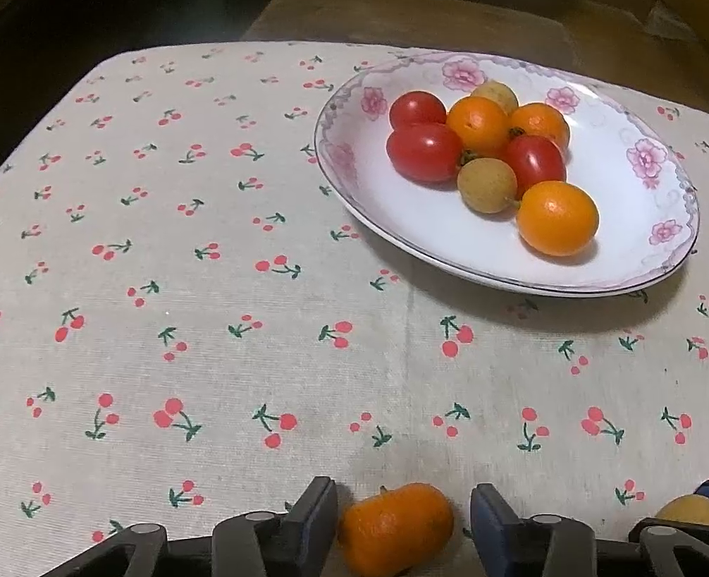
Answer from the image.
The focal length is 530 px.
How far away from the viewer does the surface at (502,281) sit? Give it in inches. 7.1 inches.
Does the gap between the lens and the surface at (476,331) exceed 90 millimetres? Yes.
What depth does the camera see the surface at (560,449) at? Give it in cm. 17.8 centimetres.
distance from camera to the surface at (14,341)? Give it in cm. 19.8 centimetres.
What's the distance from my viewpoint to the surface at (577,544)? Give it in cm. 8.1 centimetres.
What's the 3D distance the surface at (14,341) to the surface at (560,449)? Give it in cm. 23.2 centimetres.
